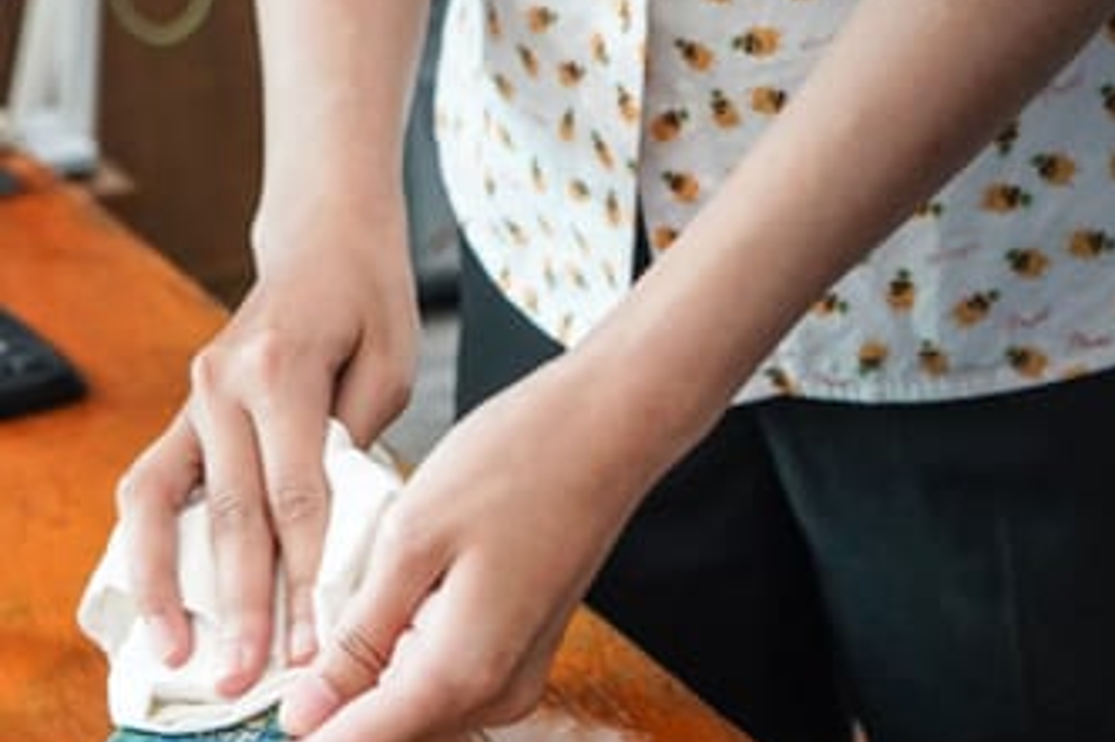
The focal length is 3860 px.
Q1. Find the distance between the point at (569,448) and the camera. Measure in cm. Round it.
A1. 84 centimeters

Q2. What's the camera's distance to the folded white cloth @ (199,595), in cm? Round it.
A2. 92 centimeters

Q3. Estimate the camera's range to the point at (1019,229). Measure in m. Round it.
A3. 1.00 meters

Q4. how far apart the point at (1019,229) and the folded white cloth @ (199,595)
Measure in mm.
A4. 237 millimeters

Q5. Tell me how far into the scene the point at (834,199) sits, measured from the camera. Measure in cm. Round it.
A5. 86 centimeters

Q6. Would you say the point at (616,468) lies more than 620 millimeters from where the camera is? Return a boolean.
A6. True

